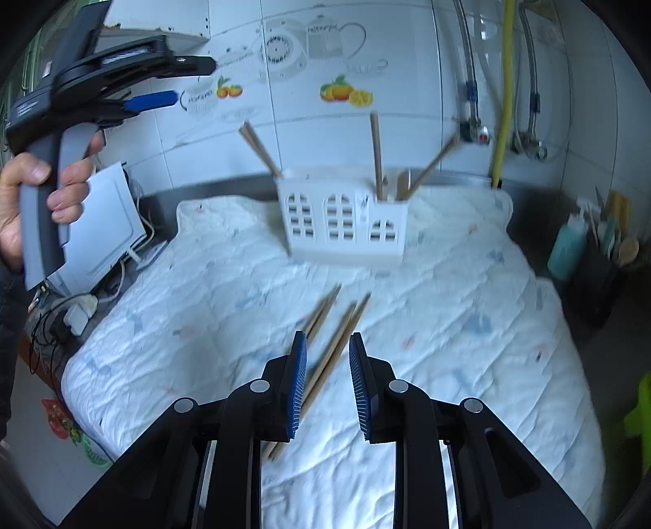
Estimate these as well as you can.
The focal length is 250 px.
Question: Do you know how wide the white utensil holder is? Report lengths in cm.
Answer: 18.6 centimetres

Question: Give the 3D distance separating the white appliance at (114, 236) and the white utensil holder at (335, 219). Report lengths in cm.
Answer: 57.0 centimetres

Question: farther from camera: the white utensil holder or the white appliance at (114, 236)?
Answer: The white appliance

